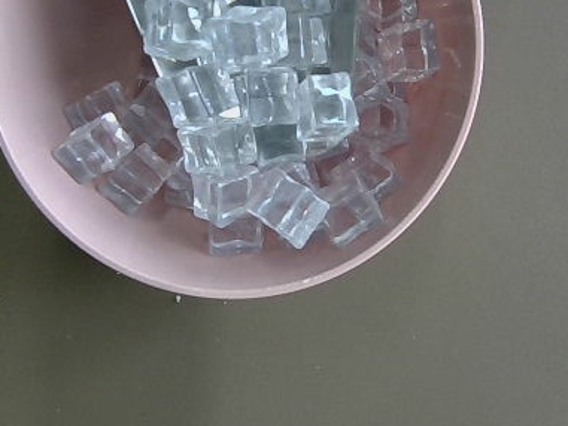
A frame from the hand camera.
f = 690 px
Measured from the camera, the farther of the point at (446, 119) and the point at (40, 307) is the point at (40, 307).
Going straight from the point at (46, 276) to the point at (57, 52) covers 13 cm.
Relative to the camera, the point at (46, 276) sits at a depth of 38 cm.
The distance separating the point at (334, 219) and the point at (409, 413) is roughly 14 cm.
In camera coordinates, the point at (409, 413) has a depth of 38 cm.
The point at (237, 340) is at a depth of 38 cm.
